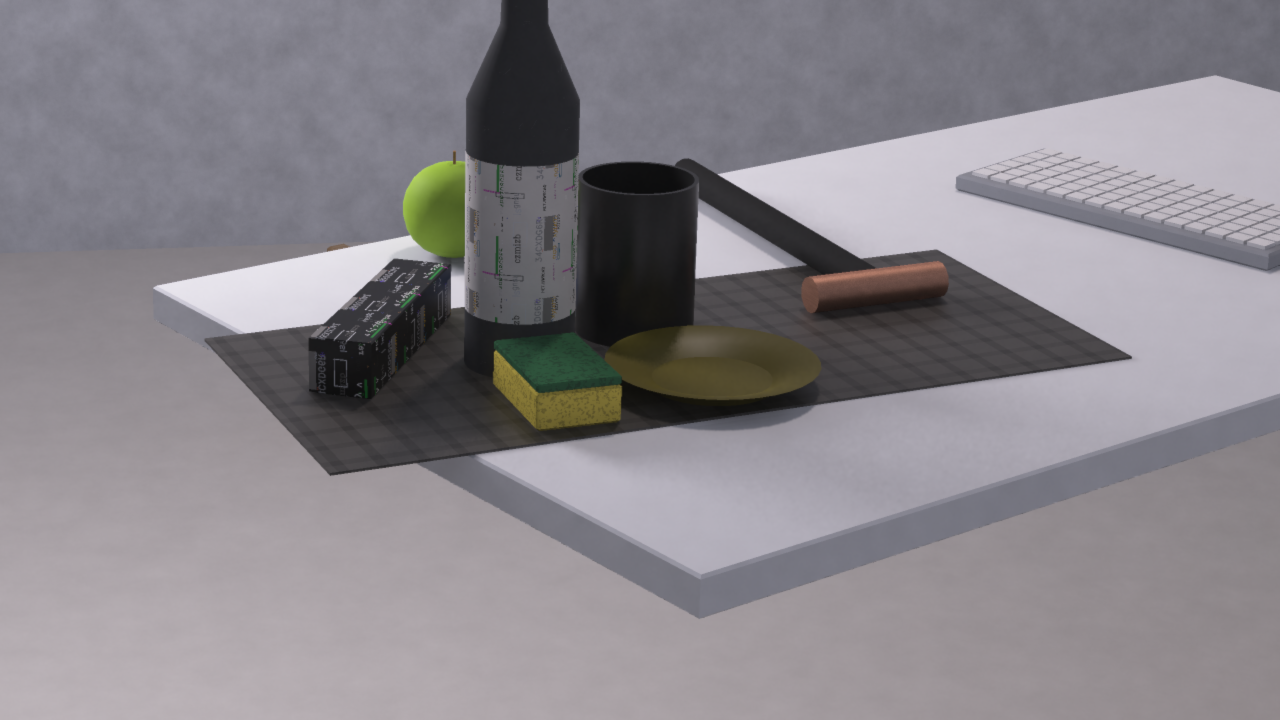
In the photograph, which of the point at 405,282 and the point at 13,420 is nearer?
the point at 405,282

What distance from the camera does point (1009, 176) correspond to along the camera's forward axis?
2.292m

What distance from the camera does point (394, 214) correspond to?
4818 millimetres

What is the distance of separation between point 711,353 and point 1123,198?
0.520 meters

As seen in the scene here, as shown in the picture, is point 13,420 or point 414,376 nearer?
point 414,376

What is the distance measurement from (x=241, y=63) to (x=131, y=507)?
1221 millimetres

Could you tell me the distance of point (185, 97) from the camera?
183.94 inches

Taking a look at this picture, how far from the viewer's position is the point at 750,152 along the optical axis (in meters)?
4.910

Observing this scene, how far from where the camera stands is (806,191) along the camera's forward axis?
7.521ft

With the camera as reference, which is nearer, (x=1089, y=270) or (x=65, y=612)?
(x=1089, y=270)

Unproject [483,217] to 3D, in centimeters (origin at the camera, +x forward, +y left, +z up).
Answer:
(180.7, 10.4, 9.5)

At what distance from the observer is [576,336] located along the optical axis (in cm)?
182.7

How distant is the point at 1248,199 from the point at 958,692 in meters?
1.122

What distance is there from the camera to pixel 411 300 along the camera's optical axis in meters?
1.866

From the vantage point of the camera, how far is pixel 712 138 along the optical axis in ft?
16.032

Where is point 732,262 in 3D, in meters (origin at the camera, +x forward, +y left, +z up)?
(2.102, -0.072, 0.076)

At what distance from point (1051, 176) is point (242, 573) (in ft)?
5.020
